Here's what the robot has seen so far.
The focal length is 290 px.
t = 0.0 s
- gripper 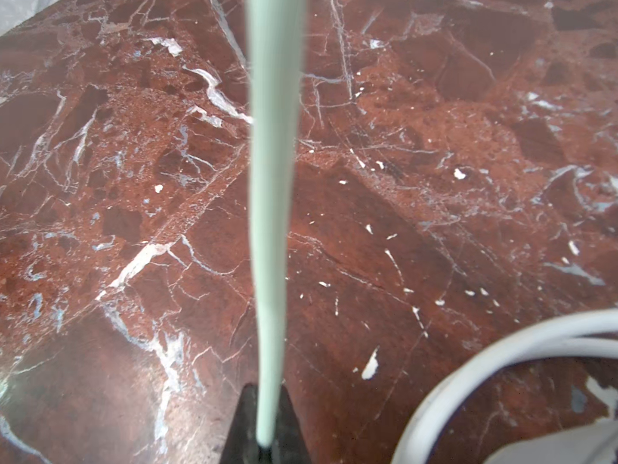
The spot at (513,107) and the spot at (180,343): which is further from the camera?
The spot at (513,107)

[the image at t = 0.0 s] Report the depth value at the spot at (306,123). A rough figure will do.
21 cm

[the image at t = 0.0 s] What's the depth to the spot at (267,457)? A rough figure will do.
7 cm

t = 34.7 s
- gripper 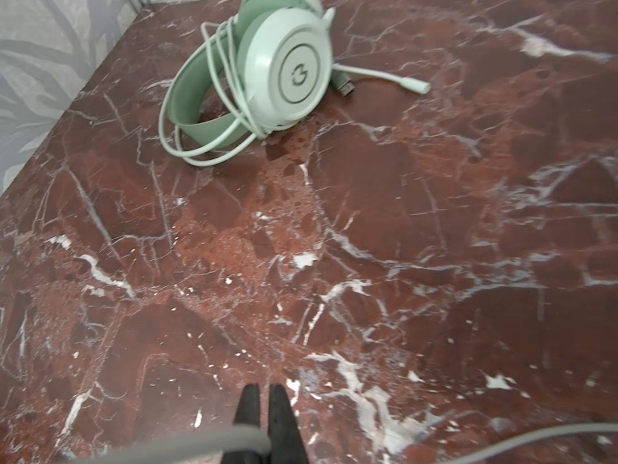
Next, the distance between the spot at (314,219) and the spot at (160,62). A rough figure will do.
41 cm

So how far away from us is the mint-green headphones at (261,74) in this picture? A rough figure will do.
27 cm

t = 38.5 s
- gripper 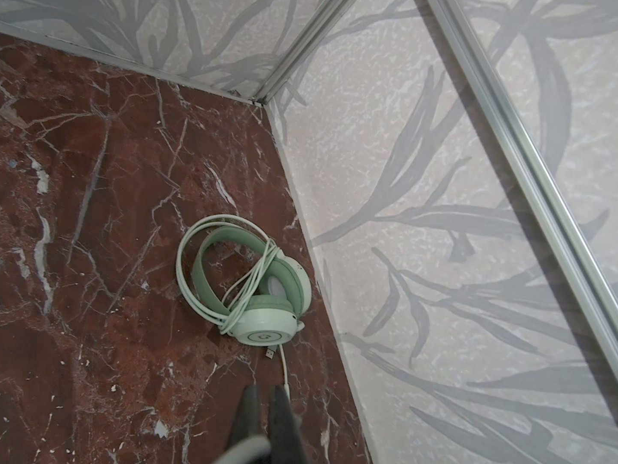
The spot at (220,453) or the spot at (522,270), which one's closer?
The spot at (220,453)

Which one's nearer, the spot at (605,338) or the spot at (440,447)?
The spot at (605,338)

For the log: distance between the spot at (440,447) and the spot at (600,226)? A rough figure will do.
40 cm

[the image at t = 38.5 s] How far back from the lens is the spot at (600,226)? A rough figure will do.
42 cm

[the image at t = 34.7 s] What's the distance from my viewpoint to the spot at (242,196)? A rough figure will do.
32 cm

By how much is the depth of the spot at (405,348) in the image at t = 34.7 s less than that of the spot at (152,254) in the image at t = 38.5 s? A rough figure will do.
17 cm

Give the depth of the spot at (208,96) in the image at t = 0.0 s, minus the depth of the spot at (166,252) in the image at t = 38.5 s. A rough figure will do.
-19 cm

